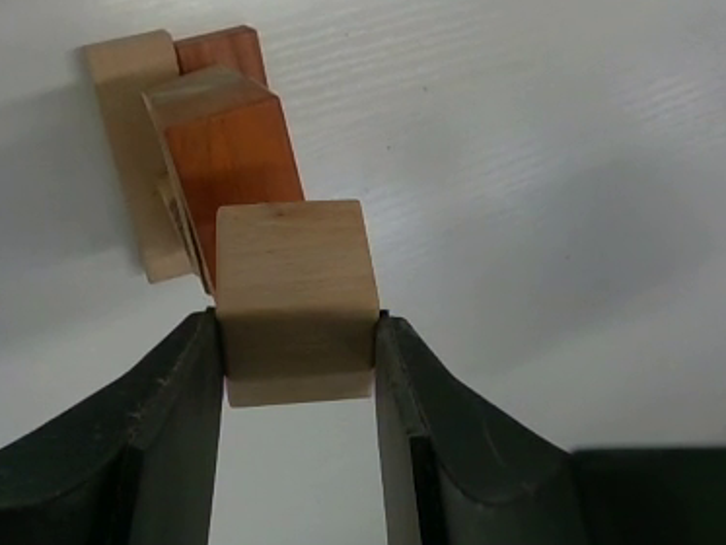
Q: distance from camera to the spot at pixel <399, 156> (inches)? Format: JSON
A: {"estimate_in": 12.6}
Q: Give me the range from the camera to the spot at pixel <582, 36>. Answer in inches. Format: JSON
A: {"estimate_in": 13.0}
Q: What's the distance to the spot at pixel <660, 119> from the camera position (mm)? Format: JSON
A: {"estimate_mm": 362}
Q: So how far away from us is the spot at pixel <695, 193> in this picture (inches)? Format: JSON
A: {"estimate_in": 15.2}
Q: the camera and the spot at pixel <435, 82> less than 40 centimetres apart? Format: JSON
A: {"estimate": true}
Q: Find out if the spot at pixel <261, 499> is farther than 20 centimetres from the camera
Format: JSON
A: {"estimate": true}
